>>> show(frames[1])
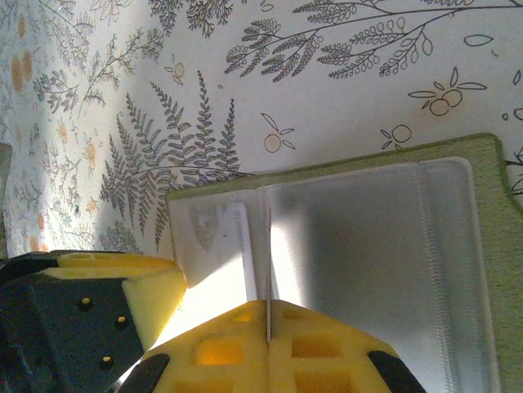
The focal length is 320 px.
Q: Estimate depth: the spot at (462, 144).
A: 8.9 cm, roughly.
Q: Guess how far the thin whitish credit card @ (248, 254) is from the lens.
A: Close to 13.3 cm.
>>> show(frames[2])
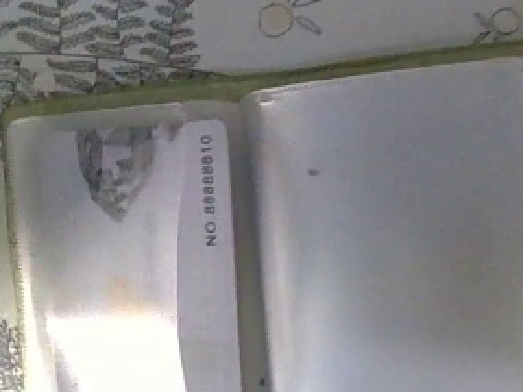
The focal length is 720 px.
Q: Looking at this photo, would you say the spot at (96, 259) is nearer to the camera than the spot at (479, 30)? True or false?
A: false
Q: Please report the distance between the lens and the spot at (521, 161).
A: 13.9 cm from the camera.
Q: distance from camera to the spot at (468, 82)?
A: The spot at (468, 82) sits about 14.0 cm away.
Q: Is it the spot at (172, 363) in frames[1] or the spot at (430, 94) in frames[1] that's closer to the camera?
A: The spot at (172, 363) in frames[1] is nearer the lens.
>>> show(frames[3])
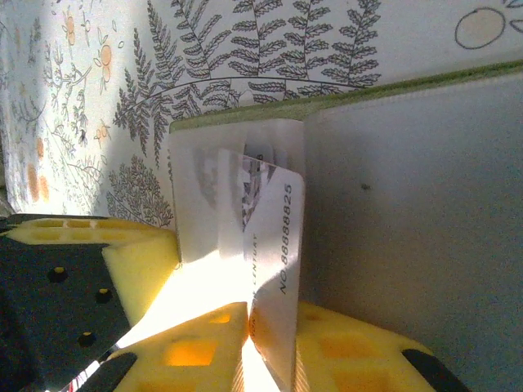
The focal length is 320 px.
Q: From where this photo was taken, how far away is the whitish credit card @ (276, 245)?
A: The whitish credit card @ (276, 245) sits about 7.8 cm away.
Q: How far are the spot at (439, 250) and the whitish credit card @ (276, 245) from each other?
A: About 3.8 cm.
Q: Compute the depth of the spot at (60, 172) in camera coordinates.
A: 26.1 cm from the camera.
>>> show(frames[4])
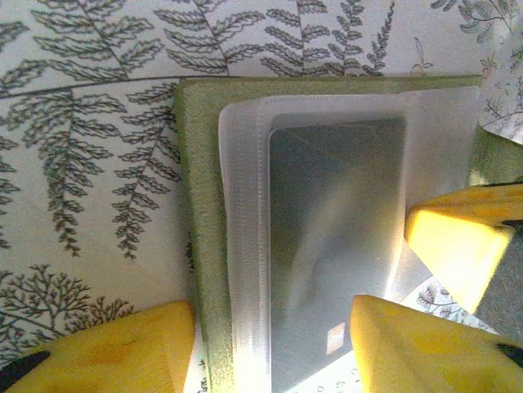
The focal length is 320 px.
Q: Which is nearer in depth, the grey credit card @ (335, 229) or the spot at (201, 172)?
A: The spot at (201, 172) is nearer.
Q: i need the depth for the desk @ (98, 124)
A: It's 6.7 cm away.
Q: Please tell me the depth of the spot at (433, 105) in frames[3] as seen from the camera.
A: It's roughly 7.1 cm from the lens.
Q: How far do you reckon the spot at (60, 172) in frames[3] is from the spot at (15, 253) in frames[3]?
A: Around 18.9 cm.
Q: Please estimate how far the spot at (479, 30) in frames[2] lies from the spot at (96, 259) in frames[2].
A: The distance is about 10.4 cm.
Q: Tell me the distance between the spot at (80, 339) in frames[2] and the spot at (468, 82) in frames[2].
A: approx 11.2 cm
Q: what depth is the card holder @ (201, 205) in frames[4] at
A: Its depth is about 8.2 cm.
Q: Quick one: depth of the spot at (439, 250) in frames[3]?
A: It's roughly 7.5 cm from the lens.
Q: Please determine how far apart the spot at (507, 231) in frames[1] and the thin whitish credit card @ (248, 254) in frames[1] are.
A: Around 8.8 cm, point to point.
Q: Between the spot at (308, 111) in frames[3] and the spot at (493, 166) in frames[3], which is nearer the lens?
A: That would be the spot at (493, 166) in frames[3].
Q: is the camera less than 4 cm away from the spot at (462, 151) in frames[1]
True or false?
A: false
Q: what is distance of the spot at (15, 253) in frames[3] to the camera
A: Somewhere near 10.0 cm.
